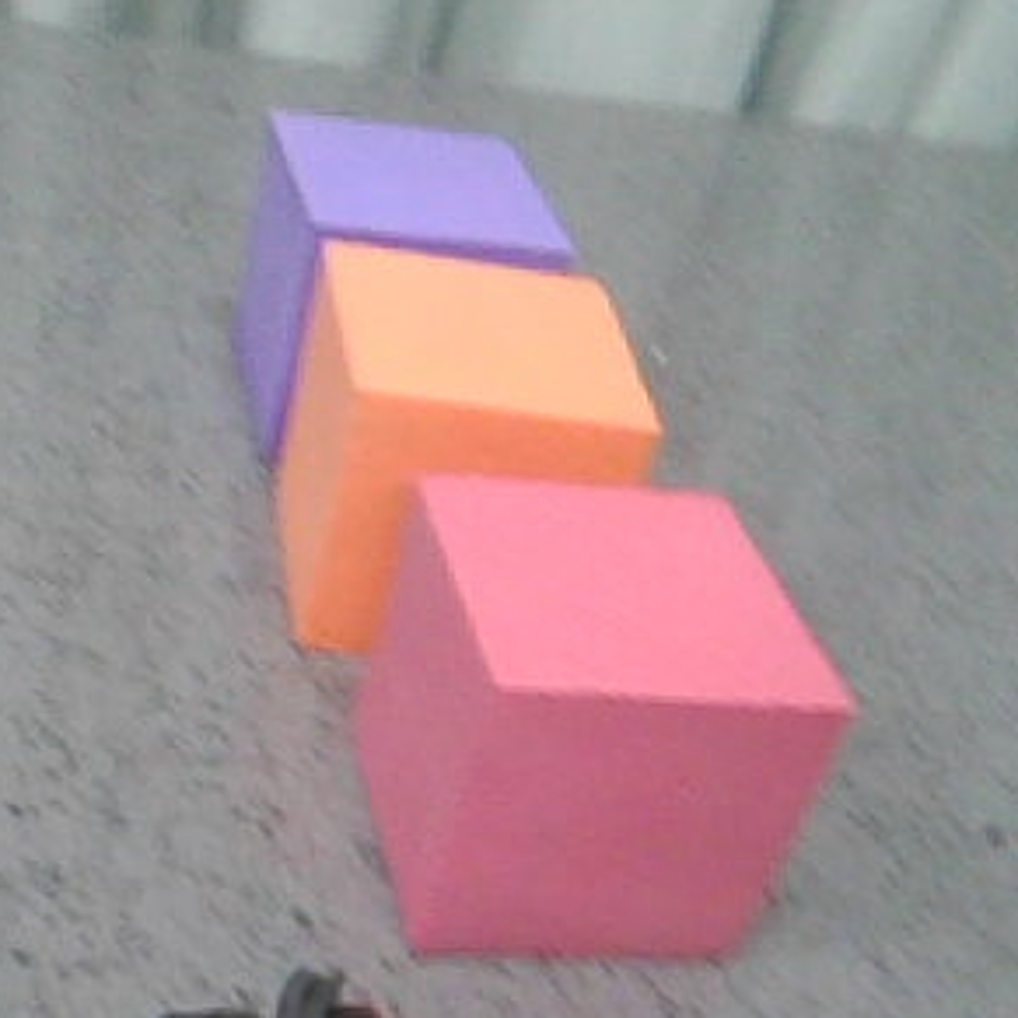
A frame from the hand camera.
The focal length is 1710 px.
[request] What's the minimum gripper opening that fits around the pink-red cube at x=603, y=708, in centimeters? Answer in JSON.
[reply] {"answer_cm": 8.8}
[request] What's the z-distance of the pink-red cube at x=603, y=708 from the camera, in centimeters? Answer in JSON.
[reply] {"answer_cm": 26.1}
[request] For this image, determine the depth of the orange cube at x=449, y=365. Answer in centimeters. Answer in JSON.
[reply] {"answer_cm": 32.6}
